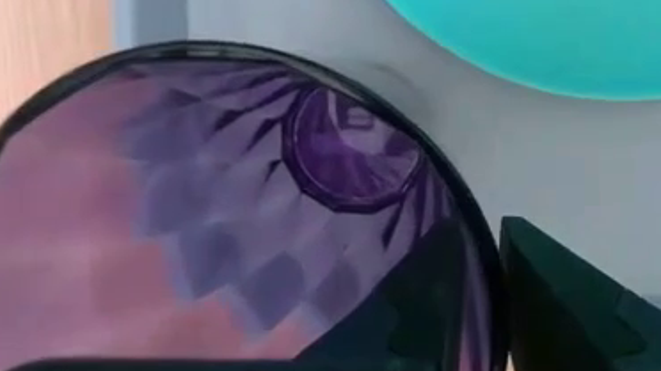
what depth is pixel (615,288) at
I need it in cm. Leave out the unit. 7.3
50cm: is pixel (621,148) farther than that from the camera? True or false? False
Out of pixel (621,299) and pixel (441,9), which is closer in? pixel (621,299)
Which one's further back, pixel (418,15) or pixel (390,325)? pixel (418,15)
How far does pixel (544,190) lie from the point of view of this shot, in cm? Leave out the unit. 24.9
